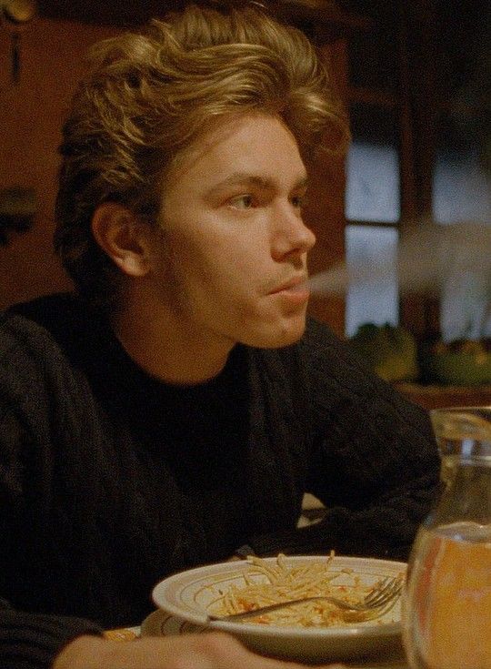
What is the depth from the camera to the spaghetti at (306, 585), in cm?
111.9
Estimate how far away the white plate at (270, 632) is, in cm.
103.7
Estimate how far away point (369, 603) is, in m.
1.087
